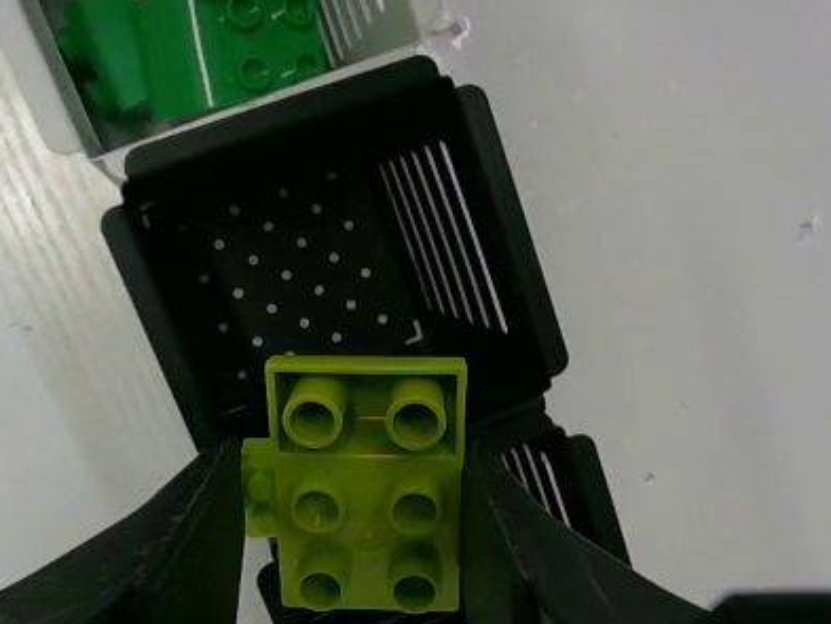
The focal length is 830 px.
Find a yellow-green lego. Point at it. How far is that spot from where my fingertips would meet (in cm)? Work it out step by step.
Where the fingertips would meet: pixel (355, 472), depth ≈ 14.9 cm
Yellow-green lego: pixel (354, 474), depth ≈ 13.5 cm
Ahead = object depth - fingertip depth = 13.5 - 14.9 = -1.4 cm
Right of the fingertips ≈ 0.0 cm
Down from the fingertips ≈ -0.1 cm
Total distance = sqrt(ahead^2 + right^2 + down^2) = sqrt((-1.4)^2 + 0.0^2 + (-0.1)^2) = 1.4 cm
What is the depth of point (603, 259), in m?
0.298
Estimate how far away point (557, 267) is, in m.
0.294
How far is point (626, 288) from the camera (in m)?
0.302
